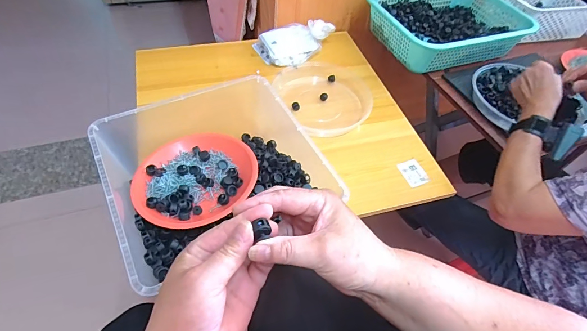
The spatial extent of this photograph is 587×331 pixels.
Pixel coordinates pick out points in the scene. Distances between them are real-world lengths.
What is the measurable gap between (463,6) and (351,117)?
2.384ft

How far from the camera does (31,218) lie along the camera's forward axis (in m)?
1.128

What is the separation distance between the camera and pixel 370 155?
72.1 centimetres

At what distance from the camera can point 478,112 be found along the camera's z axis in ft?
2.608

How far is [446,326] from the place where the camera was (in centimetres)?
26.8

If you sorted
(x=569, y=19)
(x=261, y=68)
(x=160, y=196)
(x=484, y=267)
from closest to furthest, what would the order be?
(x=160, y=196) < (x=484, y=267) < (x=261, y=68) < (x=569, y=19)

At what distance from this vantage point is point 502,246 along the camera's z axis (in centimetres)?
74.2

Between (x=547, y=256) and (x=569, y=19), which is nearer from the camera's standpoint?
(x=547, y=256)

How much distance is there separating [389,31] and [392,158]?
42.9 centimetres

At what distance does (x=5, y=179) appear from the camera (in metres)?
1.284

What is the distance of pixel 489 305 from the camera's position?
10.71 inches

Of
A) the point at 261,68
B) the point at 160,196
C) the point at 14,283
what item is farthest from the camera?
the point at 14,283

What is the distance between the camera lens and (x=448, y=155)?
1.178 m

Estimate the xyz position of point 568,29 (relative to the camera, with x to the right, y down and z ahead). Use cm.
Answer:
(100.3, -49.6, 120.3)

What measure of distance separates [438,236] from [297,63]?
60.2 centimetres

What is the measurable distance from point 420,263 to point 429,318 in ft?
0.140

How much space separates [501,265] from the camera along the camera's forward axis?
2.420 ft

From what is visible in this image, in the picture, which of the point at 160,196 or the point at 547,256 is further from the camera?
the point at 547,256

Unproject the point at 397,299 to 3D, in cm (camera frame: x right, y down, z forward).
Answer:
(8.5, 10.9, 26.8)

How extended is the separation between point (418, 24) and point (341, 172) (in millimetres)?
671

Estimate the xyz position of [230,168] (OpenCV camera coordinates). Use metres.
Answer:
(-0.107, 0.005, 0.563)

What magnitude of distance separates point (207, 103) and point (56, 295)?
0.925 metres

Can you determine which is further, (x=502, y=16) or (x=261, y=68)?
(x=502, y=16)
